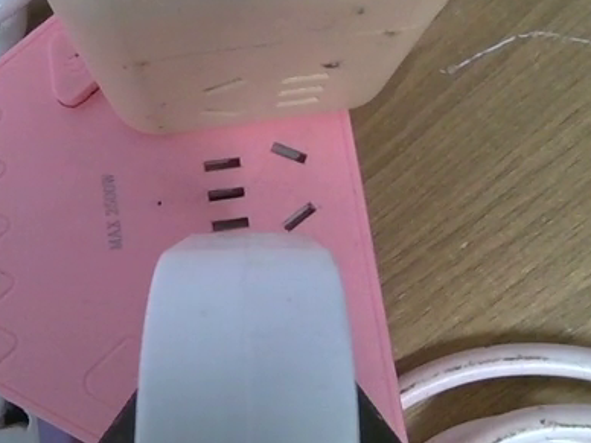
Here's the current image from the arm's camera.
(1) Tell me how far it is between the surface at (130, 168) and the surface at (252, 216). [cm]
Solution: About 2.7 cm apart.
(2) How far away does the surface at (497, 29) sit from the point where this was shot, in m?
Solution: I'd say 0.149 m.
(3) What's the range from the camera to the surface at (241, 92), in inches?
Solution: Depth: 3.9 in.
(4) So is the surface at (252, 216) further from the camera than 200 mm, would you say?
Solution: no
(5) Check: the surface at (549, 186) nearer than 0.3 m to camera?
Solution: yes
